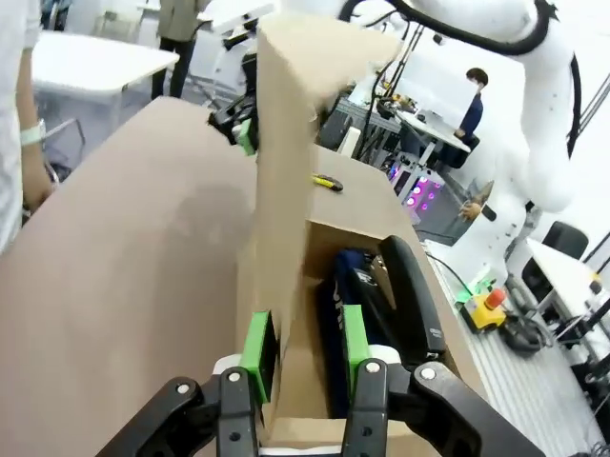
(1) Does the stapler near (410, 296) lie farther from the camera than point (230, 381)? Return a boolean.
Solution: True
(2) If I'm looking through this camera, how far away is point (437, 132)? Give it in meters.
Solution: About 2.224 meters from the camera.
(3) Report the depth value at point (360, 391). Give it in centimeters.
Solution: Looks like 9.3 centimeters.
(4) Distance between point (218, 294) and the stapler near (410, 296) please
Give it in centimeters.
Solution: Estimated: 19.8 centimeters.
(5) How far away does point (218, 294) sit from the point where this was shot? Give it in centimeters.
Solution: About 35.5 centimeters.
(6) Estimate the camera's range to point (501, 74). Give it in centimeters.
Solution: Around 278.6 centimeters.
